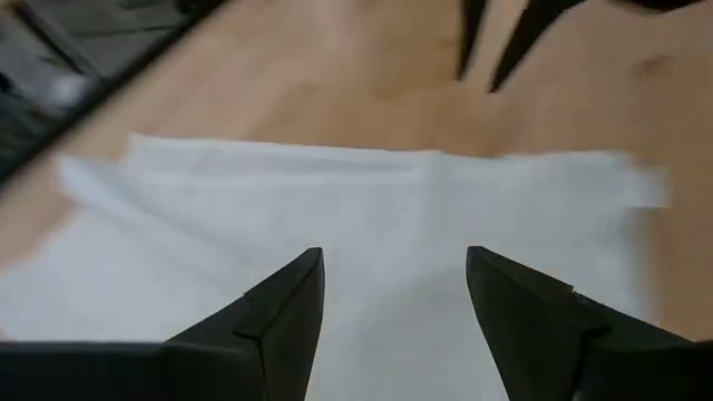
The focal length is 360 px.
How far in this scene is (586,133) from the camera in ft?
0.833

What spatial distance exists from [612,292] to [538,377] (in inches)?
5.91

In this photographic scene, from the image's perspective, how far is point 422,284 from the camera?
214mm

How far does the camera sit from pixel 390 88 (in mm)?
351

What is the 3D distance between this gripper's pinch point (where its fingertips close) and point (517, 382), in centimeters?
4.4

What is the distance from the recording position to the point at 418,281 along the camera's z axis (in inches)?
8.53

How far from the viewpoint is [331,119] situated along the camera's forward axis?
0.345 meters

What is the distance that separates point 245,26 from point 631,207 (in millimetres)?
567

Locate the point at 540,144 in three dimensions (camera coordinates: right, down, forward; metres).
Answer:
(0.131, -0.044, 0.259)

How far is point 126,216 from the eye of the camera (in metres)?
0.333

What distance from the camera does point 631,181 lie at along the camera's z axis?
222 millimetres

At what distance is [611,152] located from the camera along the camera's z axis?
0.239 m

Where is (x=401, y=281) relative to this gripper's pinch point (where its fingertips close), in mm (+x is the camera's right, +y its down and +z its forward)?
(16, 27, 110)

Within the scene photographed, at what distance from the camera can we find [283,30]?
51.2 centimetres

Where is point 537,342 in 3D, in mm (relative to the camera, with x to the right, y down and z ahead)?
(35, 27, 70)

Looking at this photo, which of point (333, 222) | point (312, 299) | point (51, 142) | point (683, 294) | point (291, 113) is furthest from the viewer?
point (51, 142)

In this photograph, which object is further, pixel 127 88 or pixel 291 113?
pixel 127 88

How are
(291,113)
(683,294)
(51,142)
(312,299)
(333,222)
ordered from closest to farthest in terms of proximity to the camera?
(312,299)
(683,294)
(333,222)
(291,113)
(51,142)

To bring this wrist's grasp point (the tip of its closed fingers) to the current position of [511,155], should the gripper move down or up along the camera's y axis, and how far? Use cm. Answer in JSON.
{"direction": "up", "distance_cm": 5.5}

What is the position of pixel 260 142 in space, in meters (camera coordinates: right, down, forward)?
(-0.097, -0.062, 0.351)

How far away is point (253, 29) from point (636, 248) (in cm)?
55.3

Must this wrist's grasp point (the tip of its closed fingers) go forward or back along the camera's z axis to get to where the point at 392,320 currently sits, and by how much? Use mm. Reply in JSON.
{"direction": "forward", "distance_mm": 96}

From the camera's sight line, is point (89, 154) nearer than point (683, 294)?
No

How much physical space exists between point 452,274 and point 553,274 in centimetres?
5.4

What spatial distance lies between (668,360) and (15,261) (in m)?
0.464

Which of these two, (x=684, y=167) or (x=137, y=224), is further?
(x=137, y=224)

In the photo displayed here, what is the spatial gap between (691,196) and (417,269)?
0.162 metres
